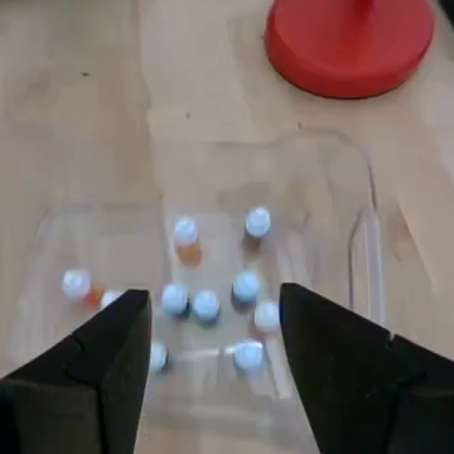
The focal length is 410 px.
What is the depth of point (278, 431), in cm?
27.5
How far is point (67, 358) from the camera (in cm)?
6.4
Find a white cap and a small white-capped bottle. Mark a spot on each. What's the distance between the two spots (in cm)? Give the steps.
White cap: at (257, 220), depth: about 31.3 cm
Small white-capped bottle: at (184, 231), depth: about 32.6 cm
Offset in the image plane: about 5.7 cm
Depth offset = 32.6 - 31.3 = 1.3 cm
Distance = sqrt(offset in the image plane^2 + depth offset^2) = sqrt(5.7^2 + 1.3^2) = 5.8 cm
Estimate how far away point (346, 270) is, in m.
0.312
